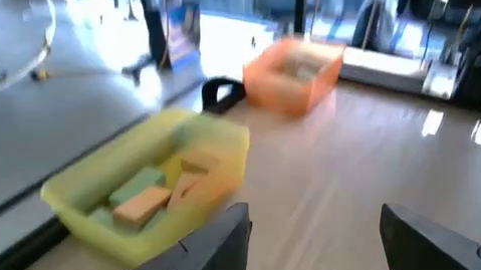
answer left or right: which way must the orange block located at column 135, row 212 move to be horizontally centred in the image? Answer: right
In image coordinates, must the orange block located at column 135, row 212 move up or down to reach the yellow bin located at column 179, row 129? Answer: up
